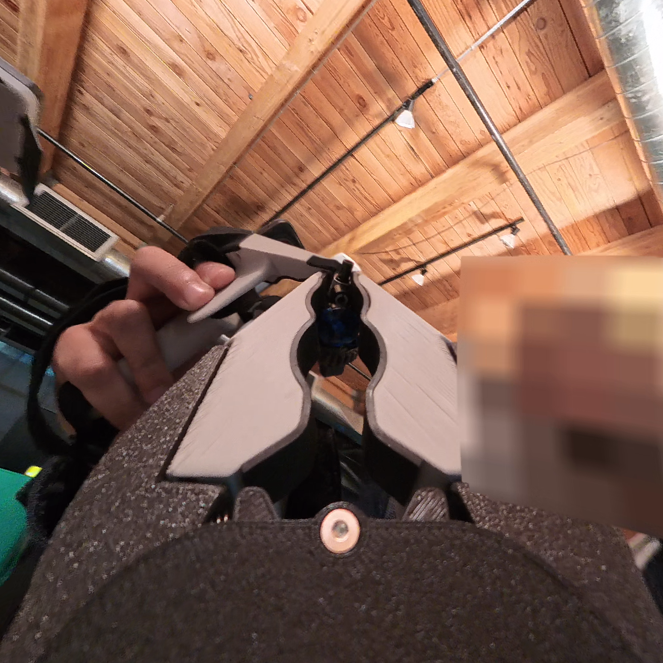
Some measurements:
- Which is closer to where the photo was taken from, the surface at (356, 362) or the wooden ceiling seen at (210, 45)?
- The wooden ceiling seen at (210, 45).
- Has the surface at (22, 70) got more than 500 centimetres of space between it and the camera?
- No.
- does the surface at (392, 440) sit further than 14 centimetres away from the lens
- No.
